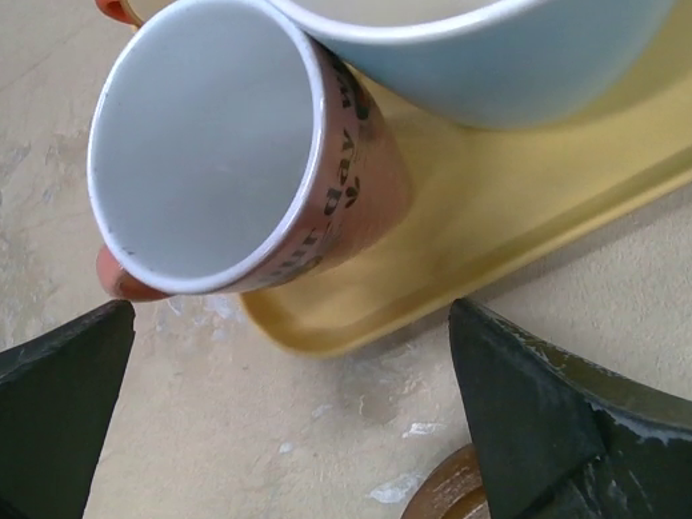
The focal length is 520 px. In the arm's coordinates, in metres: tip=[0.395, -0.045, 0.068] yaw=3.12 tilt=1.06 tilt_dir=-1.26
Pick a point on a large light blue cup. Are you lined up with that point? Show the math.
Large light blue cup: at (496, 11)
Going straight down, the gripper lands at: (358, 308)
Gap right in the image ≈ 0.070 m
Gap up in the image ≈ 0.043 m
Image right, in the arm's axes = (cos(yaw), sin(yaw)) = (cos(3.12), sin(3.12)) = (-1.000, 0.022)
Image up, in the arm's axes = (-sin(yaw), cos(yaw)) = (-0.022, -1.000)
Move = gap right × image right + gap up × image up = 0.070 × (-1.000, 0.022) + 0.043 × (-0.022, -1.000) = (-0.071, -0.041) m
Target = tip + move = (0.395, -0.045) + (-0.071, -0.041) = (0.324, -0.086) m
Length of the move = √((-0.071)² + (-0.041)²) = 0.082 m
Lined up (within 0.02 m)? 0.082 ≥ 0.02, so no
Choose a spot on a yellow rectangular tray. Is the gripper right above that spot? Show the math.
Yellow rectangular tray: at (503, 198)
Going straight down, the gripper lands at: (358, 308)
Gap right in the image ≈ 0.052 m
Gap up in the image ≈ 0.035 m
Image right, in the arm's axes = (cos(yaw), sin(yaw)) = (cos(3.12), sin(3.12)) = (-1.000, 0.022)
Image up, in the arm's axes = (-sin(yaw), cos(yaw)) = (-0.022, -1.000)
Move = gap right × image right + gap up × image up = 0.052 × (-1.000, 0.022) + 0.035 × (-0.022, -1.000) = (-0.053, -0.034) m
Target = tip + move = (0.395, -0.045) + (-0.053, -0.034) = (0.342, -0.079) m
Length of the move = √((-0.053)² + (-0.034)²) = 0.063 m
Lined up (within 0.02 m)? 0.063 ≥ 0.02, so no
